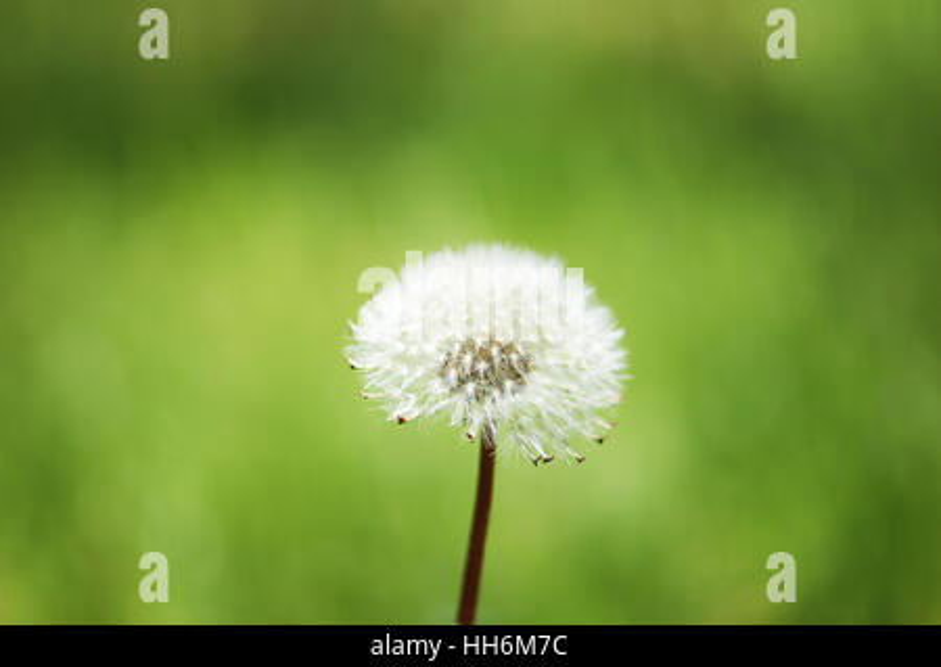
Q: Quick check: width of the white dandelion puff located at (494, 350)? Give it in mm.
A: 43
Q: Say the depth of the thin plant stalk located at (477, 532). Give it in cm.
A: 22.5
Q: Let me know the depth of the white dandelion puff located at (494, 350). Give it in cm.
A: 23.4
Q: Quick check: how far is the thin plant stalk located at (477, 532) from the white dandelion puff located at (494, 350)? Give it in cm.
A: 2.9
